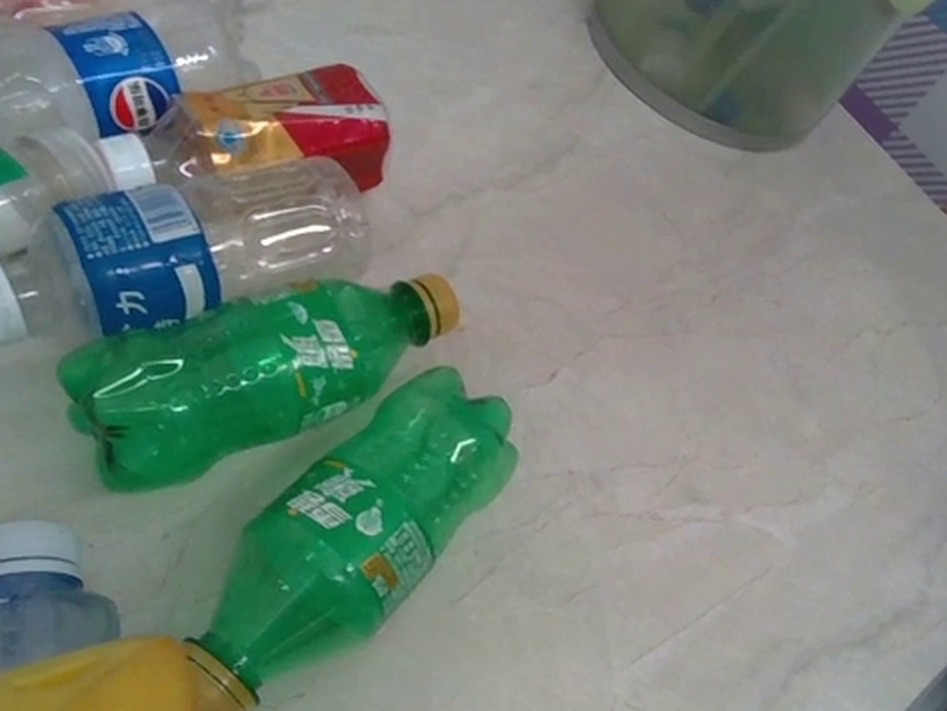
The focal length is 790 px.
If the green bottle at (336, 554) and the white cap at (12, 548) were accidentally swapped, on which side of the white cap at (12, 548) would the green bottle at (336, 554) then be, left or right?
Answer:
left
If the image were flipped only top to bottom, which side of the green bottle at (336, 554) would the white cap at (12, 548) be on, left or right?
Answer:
left
